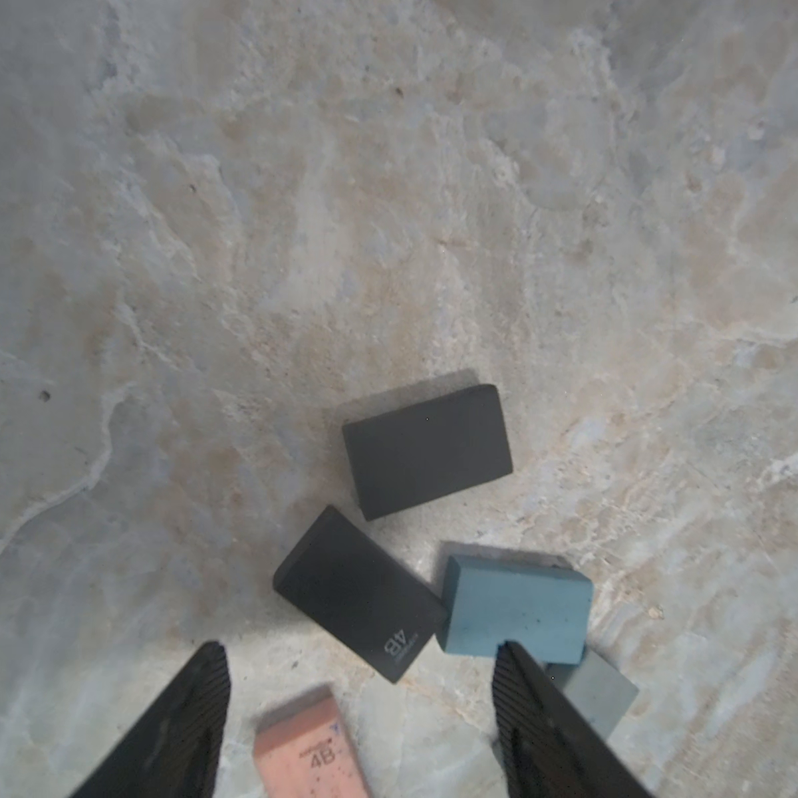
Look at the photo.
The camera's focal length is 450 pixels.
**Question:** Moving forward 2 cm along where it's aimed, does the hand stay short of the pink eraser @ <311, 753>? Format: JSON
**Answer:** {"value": false}

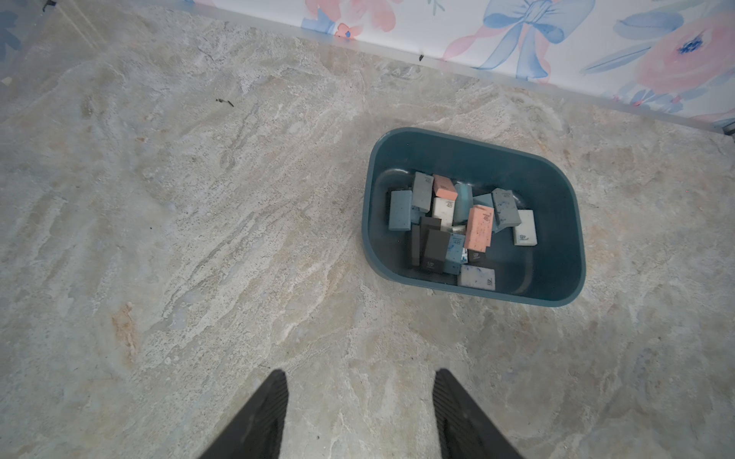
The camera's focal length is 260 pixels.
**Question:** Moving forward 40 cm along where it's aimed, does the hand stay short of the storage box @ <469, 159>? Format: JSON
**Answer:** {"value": false}

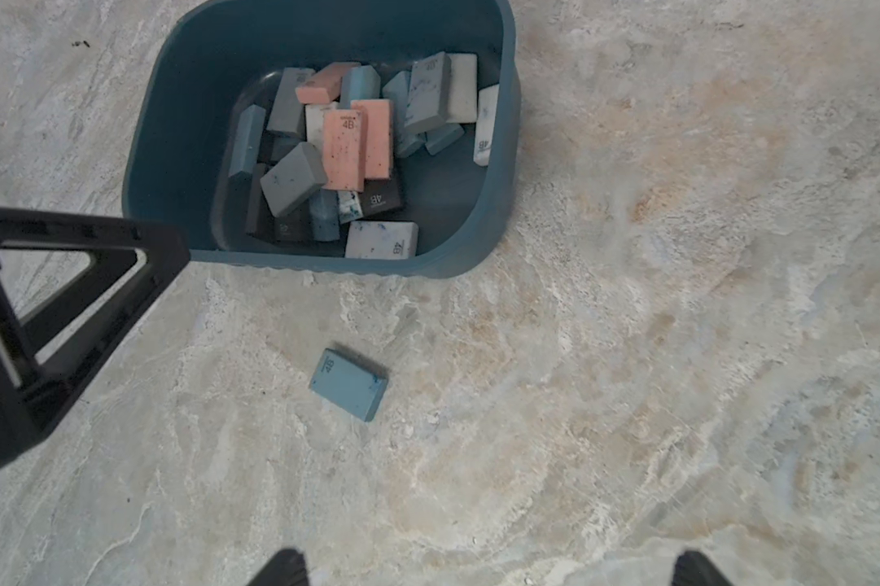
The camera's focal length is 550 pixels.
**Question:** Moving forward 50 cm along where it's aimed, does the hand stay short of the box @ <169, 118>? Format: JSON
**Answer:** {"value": false}

